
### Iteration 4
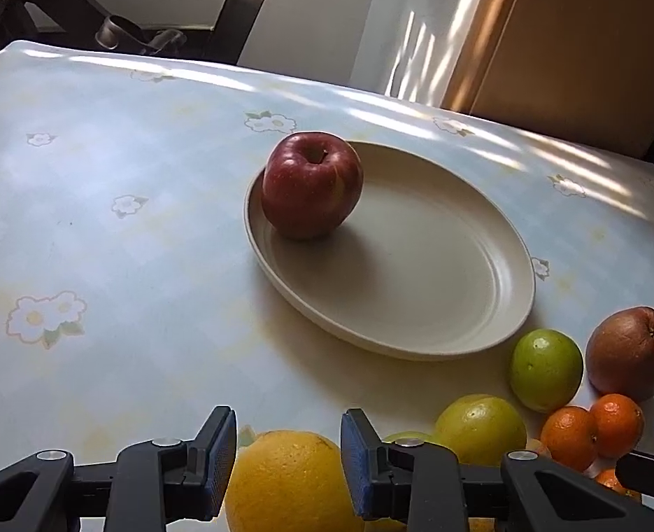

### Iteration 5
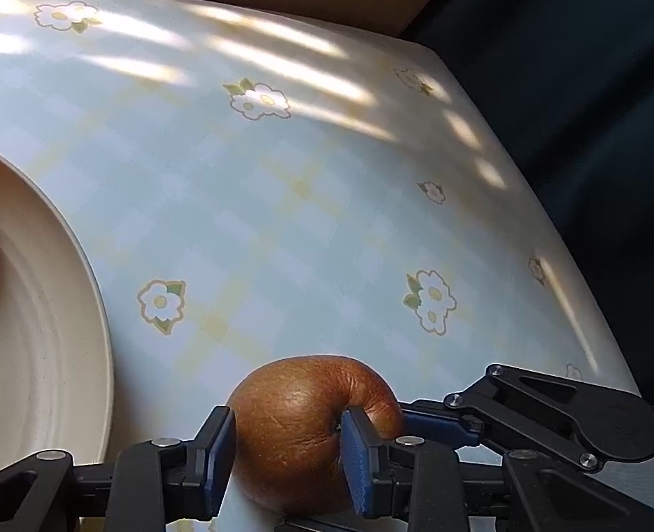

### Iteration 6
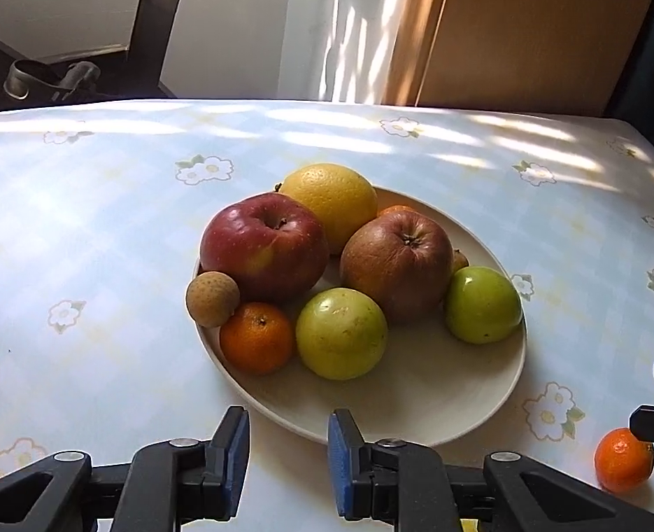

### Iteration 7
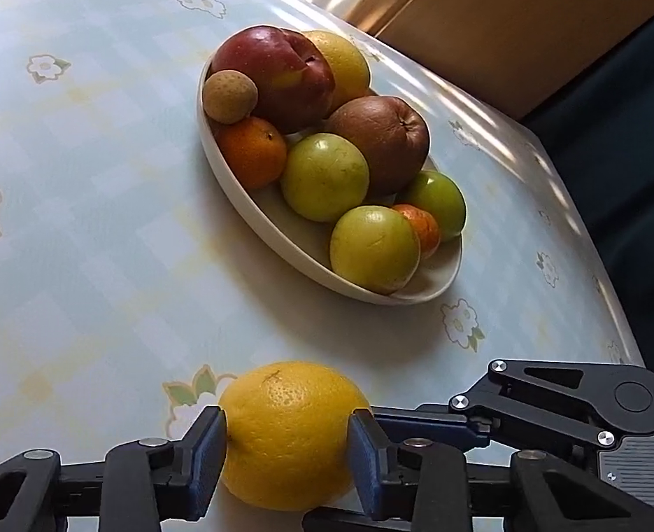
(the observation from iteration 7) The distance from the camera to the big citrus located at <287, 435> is 0.13 m.
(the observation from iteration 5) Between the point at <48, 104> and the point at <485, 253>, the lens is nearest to the point at <48, 104>.
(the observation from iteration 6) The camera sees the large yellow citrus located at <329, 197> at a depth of 0.31 m.
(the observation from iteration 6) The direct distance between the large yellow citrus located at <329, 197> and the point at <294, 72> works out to 0.80 m.
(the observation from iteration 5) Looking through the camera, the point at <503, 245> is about 0.40 m away.
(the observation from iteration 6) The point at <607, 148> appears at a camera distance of 0.56 m.
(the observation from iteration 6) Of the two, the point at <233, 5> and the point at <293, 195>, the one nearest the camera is the point at <293, 195>.
